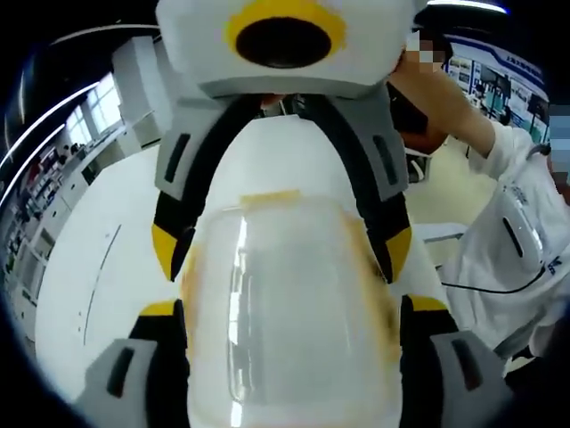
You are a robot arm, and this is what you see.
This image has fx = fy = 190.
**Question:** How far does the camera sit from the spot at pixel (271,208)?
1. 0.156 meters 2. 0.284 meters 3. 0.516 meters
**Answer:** 2.

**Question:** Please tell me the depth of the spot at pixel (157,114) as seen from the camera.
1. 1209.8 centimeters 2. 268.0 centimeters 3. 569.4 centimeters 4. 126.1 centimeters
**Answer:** 2.

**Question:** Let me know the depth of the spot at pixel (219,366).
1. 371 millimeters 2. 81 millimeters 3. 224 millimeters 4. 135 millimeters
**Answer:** 4.

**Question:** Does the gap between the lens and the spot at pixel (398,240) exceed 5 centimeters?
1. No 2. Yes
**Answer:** 2.

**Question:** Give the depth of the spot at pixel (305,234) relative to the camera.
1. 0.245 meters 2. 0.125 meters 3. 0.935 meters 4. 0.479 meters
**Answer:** 1.

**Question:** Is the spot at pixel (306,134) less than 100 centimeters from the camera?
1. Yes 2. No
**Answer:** 1.

